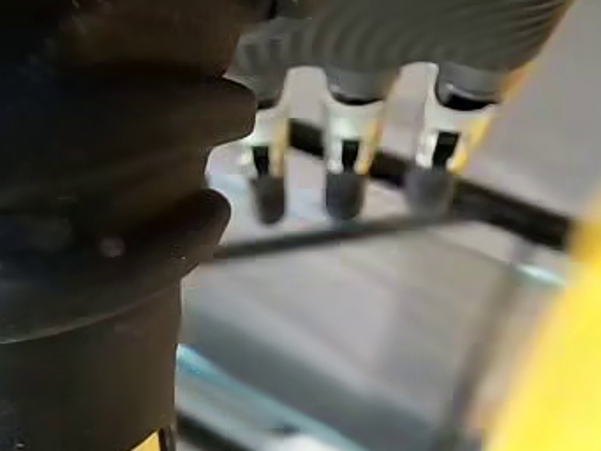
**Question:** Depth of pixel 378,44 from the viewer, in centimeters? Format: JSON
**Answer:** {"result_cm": 10.3}

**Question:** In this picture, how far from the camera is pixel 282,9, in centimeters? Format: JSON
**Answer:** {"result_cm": 6.7}

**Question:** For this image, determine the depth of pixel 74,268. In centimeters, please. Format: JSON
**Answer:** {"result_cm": 5.3}

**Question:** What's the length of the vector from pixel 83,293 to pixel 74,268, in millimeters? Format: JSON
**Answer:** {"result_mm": 3}

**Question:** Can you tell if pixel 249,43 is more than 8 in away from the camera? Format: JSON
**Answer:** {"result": false}

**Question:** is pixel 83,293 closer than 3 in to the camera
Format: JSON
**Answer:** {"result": true}

